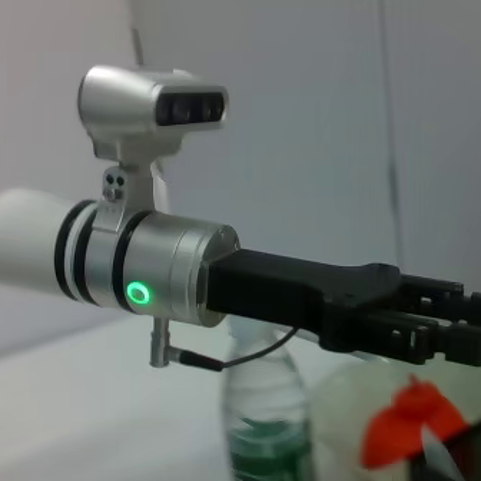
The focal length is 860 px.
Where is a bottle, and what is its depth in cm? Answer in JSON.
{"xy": [266, 417], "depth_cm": 56.1}
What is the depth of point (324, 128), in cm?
84.8
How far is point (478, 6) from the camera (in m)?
0.68
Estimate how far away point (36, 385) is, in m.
0.91
